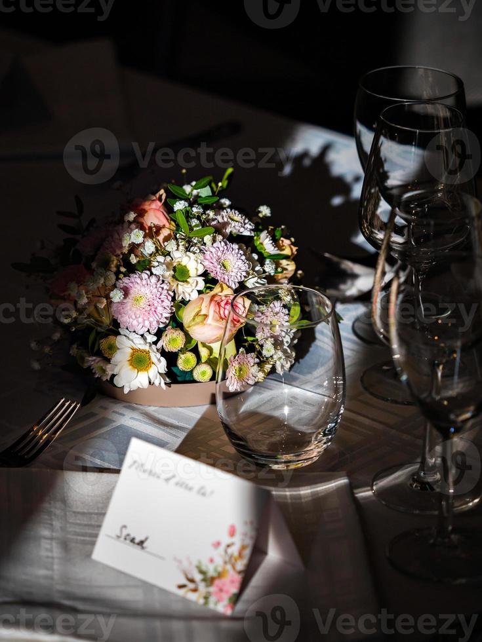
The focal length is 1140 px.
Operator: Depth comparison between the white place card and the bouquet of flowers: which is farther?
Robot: The bouquet of flowers, I'd say.
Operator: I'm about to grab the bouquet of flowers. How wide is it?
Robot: The bouquet of flowers: about 15.0 cm.
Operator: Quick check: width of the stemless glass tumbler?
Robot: Approximately 7.2 cm.
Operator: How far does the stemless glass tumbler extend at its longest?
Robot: 10.4 cm end to end.
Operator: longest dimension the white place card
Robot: 10.1 cm end to end.
